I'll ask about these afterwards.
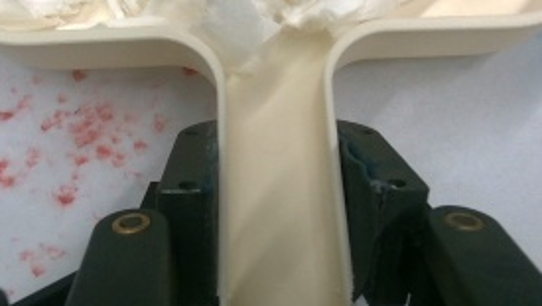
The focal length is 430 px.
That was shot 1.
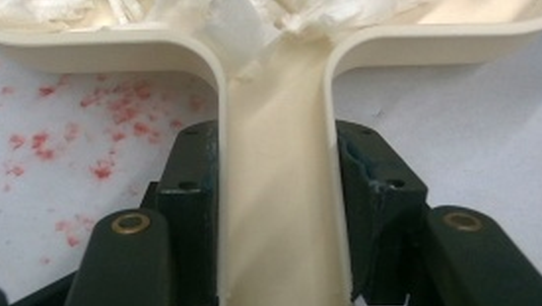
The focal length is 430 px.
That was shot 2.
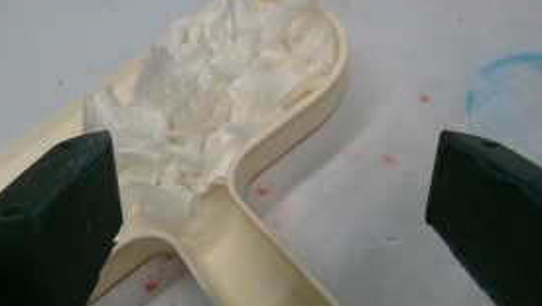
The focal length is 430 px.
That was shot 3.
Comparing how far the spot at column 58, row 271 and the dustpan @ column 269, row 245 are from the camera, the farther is the dustpan @ column 269, row 245.
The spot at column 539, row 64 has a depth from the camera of 16.1 cm.
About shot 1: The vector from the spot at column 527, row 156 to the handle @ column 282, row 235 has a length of 7.8 cm.
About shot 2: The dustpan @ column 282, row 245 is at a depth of 9.3 cm.
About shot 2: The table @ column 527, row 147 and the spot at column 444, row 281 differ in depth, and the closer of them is the spot at column 444, row 281.
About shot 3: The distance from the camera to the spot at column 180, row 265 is 14.5 cm.
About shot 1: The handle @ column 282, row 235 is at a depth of 9.2 cm.
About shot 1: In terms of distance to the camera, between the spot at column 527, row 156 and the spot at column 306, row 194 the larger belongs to the spot at column 527, row 156.
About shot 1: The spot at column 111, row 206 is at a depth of 11.7 cm.
